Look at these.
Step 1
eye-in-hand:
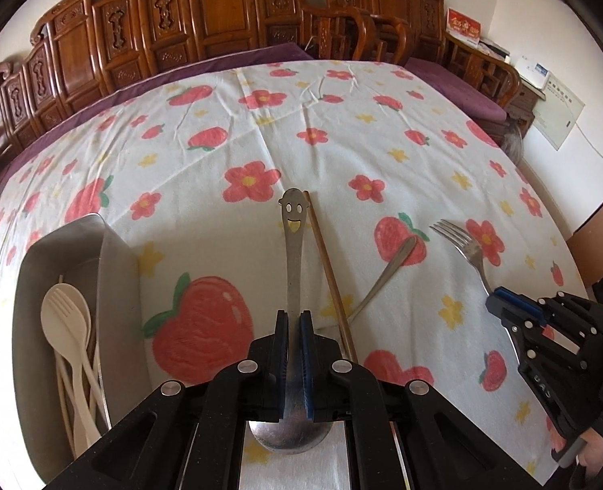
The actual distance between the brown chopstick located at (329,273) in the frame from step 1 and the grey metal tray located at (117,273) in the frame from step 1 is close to 6.0 inches.
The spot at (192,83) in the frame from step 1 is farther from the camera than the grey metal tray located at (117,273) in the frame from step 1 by 9.0 inches.
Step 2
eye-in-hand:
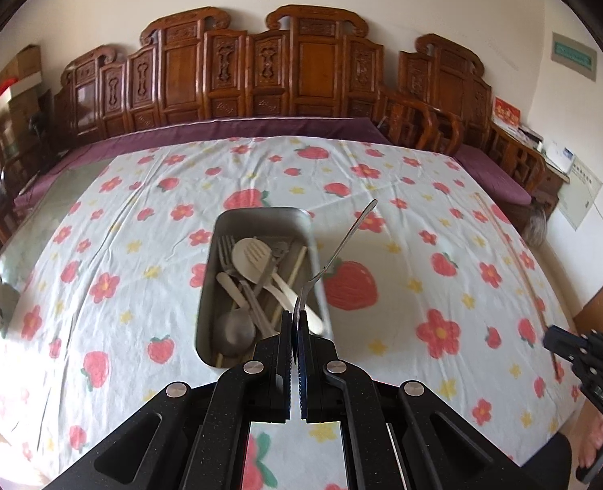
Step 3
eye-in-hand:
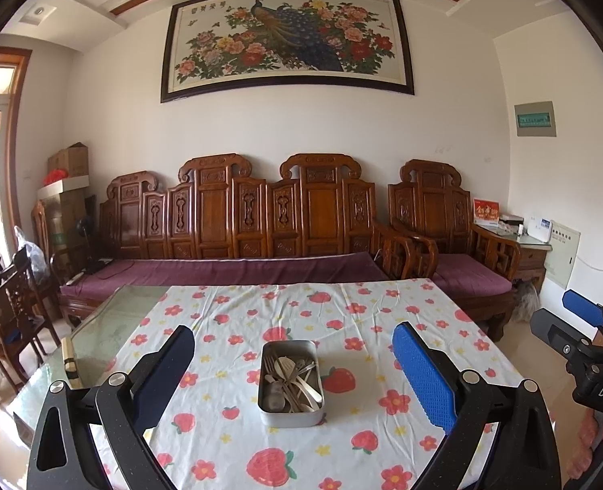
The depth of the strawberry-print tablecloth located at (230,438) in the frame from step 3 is 13.3 inches.
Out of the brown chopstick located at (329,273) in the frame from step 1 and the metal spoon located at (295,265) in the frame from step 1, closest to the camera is the metal spoon.
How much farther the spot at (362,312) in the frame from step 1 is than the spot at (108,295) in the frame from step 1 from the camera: 1.9 inches.
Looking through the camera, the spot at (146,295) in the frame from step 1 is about 6.4 inches away.
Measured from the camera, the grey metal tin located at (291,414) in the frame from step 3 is 14.0 inches away.
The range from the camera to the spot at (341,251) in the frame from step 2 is 13.9 inches.
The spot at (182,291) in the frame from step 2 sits 11.3 inches from the camera.
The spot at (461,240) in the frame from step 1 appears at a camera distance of 7.3 inches.
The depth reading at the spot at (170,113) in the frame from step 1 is 12.0 inches.
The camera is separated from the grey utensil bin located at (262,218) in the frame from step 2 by 13.2 inches.
